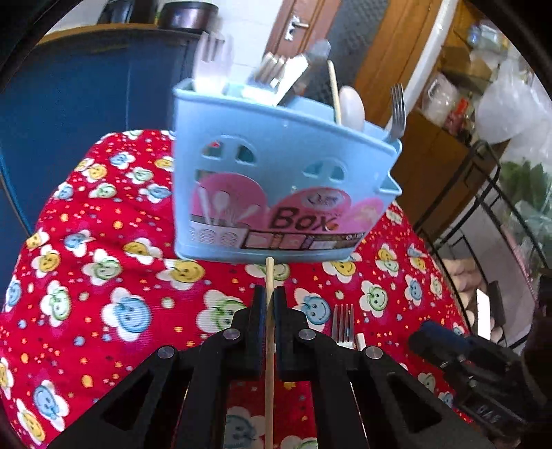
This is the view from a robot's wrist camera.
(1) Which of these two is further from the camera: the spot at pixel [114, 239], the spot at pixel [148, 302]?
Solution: The spot at pixel [114, 239]
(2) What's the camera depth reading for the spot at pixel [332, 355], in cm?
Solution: 6.4 cm
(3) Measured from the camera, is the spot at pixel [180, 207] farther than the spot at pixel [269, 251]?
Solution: Nope
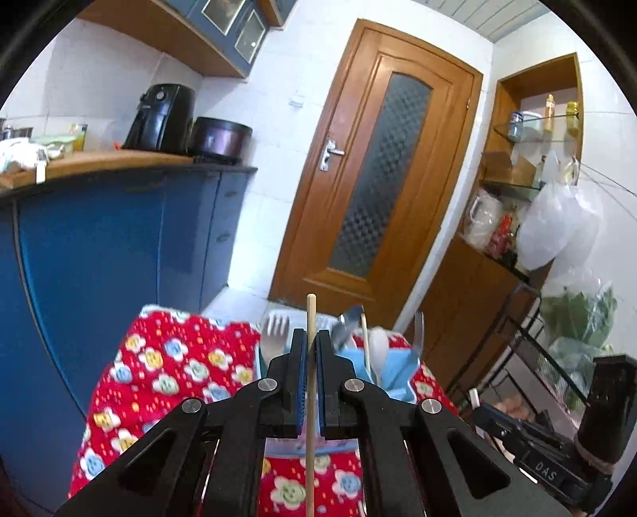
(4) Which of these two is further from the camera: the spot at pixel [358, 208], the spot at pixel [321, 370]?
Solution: The spot at pixel [358, 208]
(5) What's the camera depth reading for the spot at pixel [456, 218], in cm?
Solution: 125.0 cm
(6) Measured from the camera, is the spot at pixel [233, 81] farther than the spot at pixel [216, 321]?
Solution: Yep
